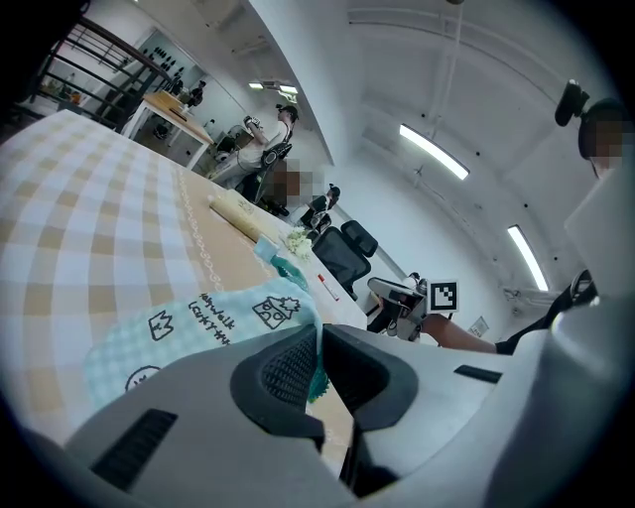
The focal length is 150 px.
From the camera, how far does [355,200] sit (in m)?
3.543

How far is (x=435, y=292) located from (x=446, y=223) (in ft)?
13.101

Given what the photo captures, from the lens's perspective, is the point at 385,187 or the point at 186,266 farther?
the point at 385,187

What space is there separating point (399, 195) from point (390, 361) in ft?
13.222

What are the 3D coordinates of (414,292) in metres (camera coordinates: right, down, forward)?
(0.193, 0.079, 0.265)

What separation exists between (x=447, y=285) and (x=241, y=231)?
52.7 centimetres

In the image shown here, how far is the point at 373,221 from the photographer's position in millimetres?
3402

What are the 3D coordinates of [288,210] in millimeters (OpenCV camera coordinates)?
(-819, -1166, 4019)

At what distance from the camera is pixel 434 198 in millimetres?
2952

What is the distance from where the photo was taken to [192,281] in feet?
0.612

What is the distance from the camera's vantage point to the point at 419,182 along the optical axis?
3002 mm

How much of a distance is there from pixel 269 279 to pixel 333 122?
3511mm

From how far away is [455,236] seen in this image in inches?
111.03

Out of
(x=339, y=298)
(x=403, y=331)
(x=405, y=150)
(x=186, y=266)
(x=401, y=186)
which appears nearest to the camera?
(x=186, y=266)

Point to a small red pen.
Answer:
[327,287]

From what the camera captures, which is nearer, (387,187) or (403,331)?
(403,331)

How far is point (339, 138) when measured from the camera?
2.956 metres

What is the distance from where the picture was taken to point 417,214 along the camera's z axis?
3.125 m
